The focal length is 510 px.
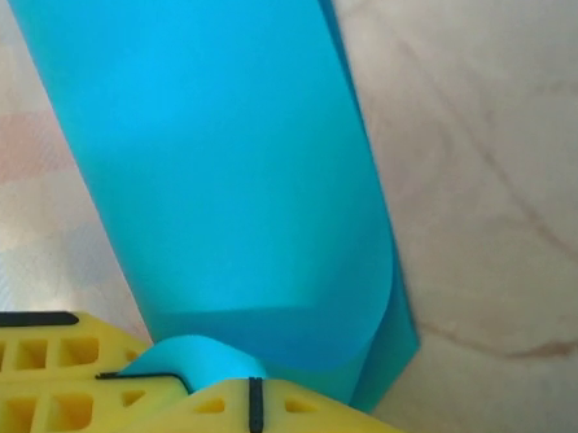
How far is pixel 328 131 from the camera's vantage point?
78mm

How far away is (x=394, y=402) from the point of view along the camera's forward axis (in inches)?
3.40

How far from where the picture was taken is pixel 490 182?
0.063 metres

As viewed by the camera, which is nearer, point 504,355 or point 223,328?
point 504,355

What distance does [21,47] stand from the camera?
0.544ft

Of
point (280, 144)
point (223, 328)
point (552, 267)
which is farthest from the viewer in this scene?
point (223, 328)

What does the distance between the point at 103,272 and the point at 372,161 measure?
0.125 meters

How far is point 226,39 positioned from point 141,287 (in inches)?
3.10

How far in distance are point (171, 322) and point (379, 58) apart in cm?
9.1

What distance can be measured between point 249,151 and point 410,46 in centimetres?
3.6

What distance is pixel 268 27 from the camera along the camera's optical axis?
78mm

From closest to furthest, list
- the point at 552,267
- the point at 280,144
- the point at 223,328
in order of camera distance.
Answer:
the point at 552,267, the point at 280,144, the point at 223,328

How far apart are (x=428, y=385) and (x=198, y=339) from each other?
0.184 ft

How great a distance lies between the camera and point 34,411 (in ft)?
0.389

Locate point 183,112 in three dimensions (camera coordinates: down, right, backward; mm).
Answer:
(-21, -21, -100)

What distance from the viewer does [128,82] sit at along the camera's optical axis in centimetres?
10.8

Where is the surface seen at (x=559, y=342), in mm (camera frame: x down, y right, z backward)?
(15, 32, -63)

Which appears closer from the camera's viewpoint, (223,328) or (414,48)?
(414,48)

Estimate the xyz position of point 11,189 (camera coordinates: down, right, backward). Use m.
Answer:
(-0.012, -0.130, -0.228)

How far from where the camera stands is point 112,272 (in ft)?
0.536

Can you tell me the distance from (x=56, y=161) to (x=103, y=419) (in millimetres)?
95

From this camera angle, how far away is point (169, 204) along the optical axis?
11.8cm
